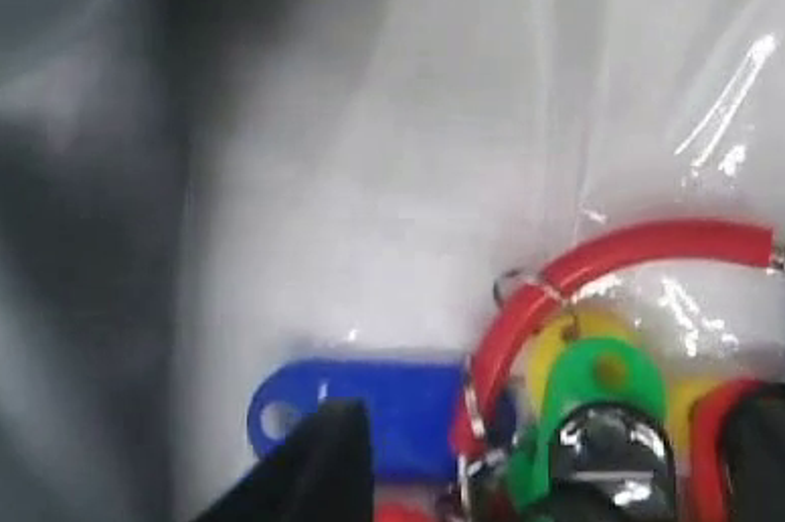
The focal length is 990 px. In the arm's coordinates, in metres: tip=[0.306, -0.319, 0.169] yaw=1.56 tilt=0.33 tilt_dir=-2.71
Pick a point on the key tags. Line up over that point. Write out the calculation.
Key tags: pixel (605, 415)
Going straight down, the gripper lands at: (590, 379)
Offset right in the picture: about 0.003 m
Offset up in the picture: about -0.006 m
Picture right, in the arm's axes = (cos(yaw), sin(yaw)) = (cos(1.56), sin(1.56)) = (0.011, 1.000)
Picture up, in the arm's axes = (-sin(yaw), cos(yaw)) = (-1.000, 0.011)
Move = offset right * picture right + offset up * picture up = 0.003 * (0.011, 1.000) + (-0.006) * (-1.000, 0.011) = (0.006, 0.003) m
New position = tip + move = (0.306, -0.319) + (0.006, 0.003) = (0.312, -0.316) m
Distance to move = sqrt(0.006^2 + 0.003^2) = 0.007 m
Lined up already (within 0.02 m)? 0.007 < 0.02, so yes
